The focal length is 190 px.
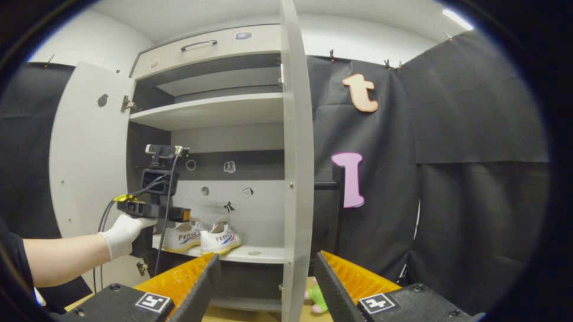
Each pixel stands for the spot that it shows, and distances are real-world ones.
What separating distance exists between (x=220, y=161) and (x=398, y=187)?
920mm

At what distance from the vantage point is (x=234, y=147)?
2.270 feet

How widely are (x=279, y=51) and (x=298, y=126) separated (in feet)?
1.324

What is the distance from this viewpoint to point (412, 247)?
866mm

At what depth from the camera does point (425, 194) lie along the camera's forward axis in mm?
848

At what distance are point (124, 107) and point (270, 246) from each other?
66.2cm

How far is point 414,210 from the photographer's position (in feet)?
2.948

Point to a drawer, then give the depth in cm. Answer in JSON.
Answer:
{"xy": [205, 46], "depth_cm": 41.6}

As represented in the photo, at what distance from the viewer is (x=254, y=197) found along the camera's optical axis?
67.7 cm

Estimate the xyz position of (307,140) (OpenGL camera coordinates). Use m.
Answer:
(0.017, 0.019, -0.152)

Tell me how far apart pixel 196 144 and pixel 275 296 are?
2.261ft

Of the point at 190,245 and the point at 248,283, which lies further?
the point at 248,283

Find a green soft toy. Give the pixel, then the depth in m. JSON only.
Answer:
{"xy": [318, 299], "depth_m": 0.514}

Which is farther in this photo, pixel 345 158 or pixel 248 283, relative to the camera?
pixel 345 158

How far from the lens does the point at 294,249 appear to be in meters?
0.150

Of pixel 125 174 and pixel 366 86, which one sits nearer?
pixel 125 174

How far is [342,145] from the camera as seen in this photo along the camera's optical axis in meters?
0.956

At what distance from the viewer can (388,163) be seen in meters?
0.937

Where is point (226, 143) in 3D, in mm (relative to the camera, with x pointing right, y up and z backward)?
(-224, 79, -693)
